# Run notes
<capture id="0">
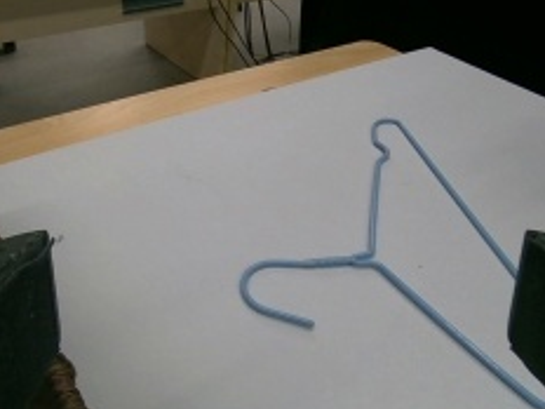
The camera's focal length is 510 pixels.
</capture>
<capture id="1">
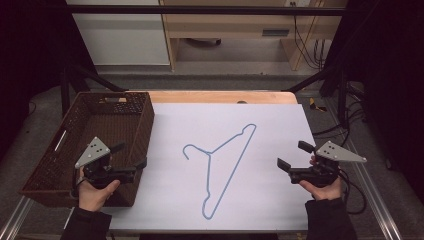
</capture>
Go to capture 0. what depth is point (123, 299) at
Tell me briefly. Along the camera's viewing axis, point (123, 299) is 31 centimetres out.
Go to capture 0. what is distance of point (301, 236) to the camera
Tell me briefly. Point (301, 236) lies at roughly 38 centimetres from the camera.
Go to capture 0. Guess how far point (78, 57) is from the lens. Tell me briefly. Point (78, 57) lies at roughly 196 centimetres from the camera.
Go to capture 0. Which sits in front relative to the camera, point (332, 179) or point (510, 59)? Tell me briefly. In the depth comparison of point (332, 179) and point (510, 59), the closer one is point (332, 179).
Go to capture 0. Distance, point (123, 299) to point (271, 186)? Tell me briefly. Measured in 3D, the distance from point (123, 299) to point (271, 186) is 16 centimetres.
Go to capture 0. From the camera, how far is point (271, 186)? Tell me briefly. The z-distance from the camera to point (271, 186) is 43 centimetres.
